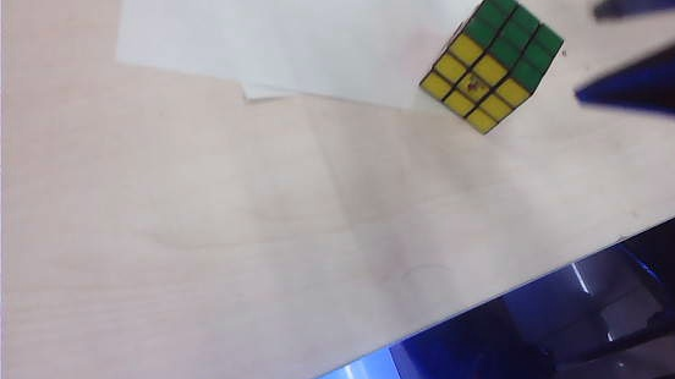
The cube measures 7.8cm across.
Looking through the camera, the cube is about 32.9cm away.
